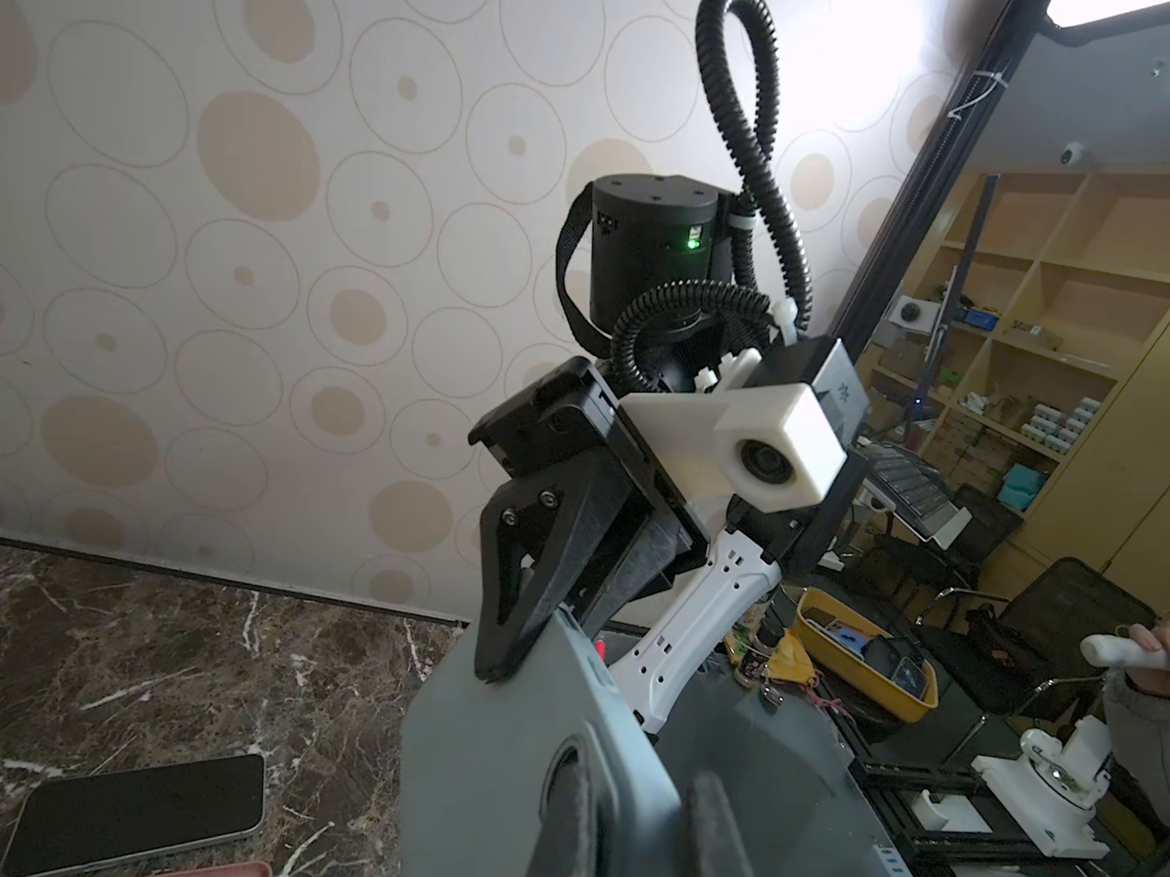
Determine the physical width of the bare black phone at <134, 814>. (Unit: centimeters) 6.9
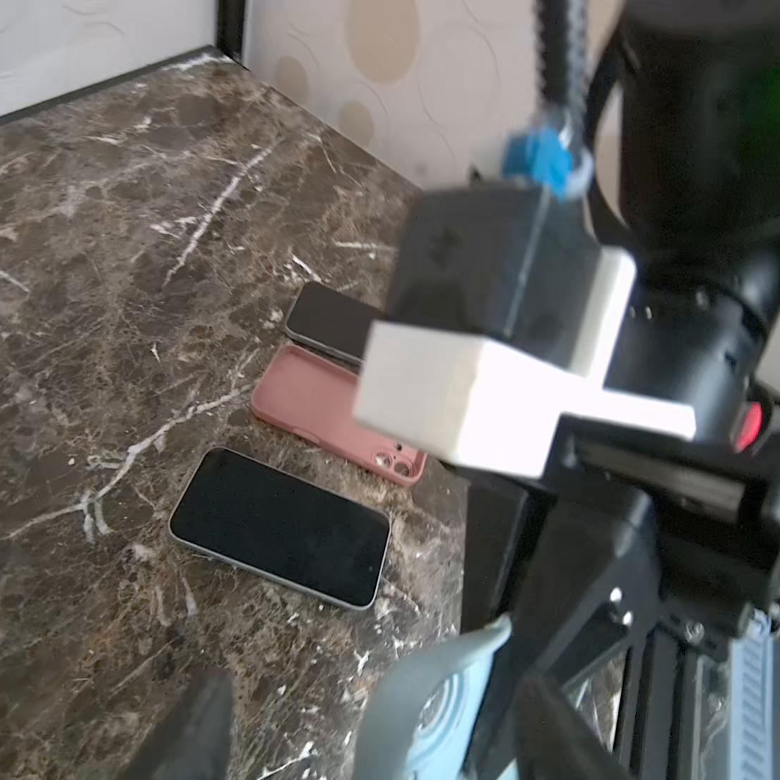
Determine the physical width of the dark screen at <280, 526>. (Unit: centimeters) 7.1
